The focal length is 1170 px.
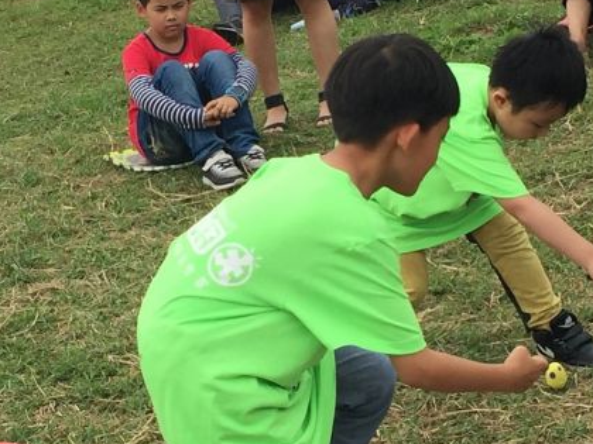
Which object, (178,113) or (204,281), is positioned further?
(178,113)

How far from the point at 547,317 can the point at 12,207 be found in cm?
292

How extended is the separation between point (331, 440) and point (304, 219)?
0.68 meters

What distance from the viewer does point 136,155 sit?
19.5 feet

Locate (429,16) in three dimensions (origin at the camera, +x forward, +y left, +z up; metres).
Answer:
(7.82, -0.88, 1.36)

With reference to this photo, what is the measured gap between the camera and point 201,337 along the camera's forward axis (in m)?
2.18

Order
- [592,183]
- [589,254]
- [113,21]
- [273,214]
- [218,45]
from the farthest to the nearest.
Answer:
[113,21] > [218,45] > [592,183] > [589,254] > [273,214]

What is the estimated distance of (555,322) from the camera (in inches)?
143

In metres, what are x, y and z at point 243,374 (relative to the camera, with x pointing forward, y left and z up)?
(2.16, 0.10, -0.28)

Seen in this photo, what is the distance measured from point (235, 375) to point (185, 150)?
3.76 meters

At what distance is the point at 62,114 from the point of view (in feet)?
23.1

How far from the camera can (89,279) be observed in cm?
472

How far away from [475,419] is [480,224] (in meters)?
0.62

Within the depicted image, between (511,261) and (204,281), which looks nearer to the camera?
(204,281)

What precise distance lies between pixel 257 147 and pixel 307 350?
3560 millimetres

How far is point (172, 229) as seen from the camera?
5133 mm

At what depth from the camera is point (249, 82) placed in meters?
5.75

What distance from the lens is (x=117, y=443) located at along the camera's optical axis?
357 centimetres

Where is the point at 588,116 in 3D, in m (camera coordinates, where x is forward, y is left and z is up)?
(5.49, -1.37, 0.50)

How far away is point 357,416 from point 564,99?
1.19 meters

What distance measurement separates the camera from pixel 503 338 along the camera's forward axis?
3.87 metres

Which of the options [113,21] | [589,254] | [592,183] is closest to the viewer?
[589,254]

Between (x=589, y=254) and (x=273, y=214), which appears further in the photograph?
(x=589, y=254)
